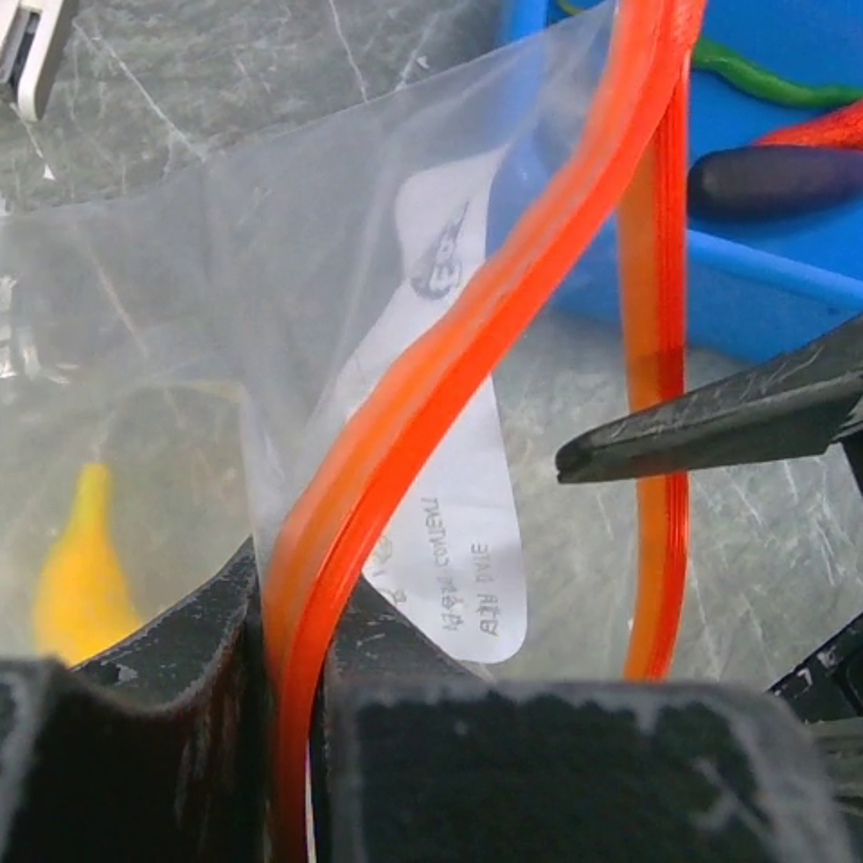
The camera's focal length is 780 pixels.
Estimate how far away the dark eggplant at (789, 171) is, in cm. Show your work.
Actual size ≈ 4.6 cm
Opposite edges: (789, 146), (789, 216)
Size in pixels = 216 − 146 = 70 px
Depth = focal length × actual size / size in pixels = 780 × 4.6 / 70 = 51.3 cm
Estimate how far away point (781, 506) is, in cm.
48.8
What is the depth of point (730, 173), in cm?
50.5
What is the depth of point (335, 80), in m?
0.499
